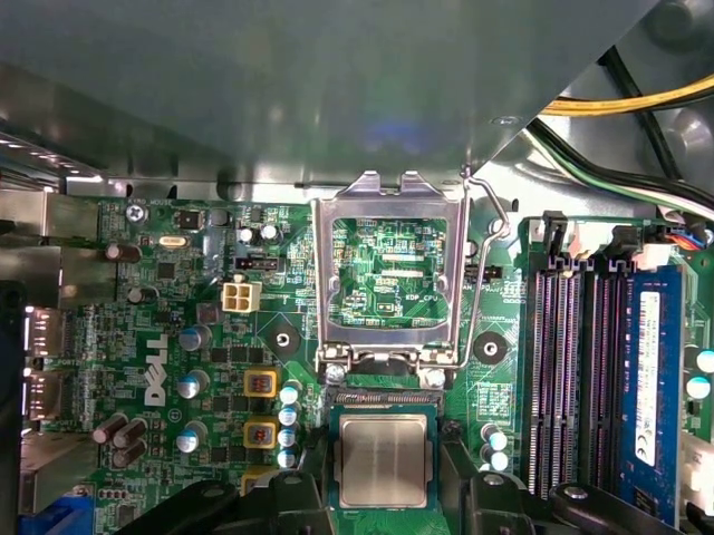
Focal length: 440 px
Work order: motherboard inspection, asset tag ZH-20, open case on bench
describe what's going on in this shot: The camera looks down into an open computer case with a green Dell motherboard. The metal retention frame is flipped open and a processor with a silver lid sits below it, next to the black gripper parts. Memory slots are on the right, with a blue module installed, and loose cables run across the upper right.
Roughly how far is the cpu at <384, 459> from the spot at pixel <396, 88> in the actual scene? Measure in cm. Digits only. 12.0
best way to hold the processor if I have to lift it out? By its edges, without touching the contacts
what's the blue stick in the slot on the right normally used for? Temporary data storage as computer memory
Less than 6.2 centimeters between the lens and the spot at pixel <232, 164>? No.
Estimate depth: the spot at pixel <385, 147>. Measure in cm. Digits only. 11.7
Is the cpu at <384, 459> located more distant from the camera compared to the spot at pixel <220, 65>? Yes.
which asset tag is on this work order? The asset tag on the work order is ZH-20.
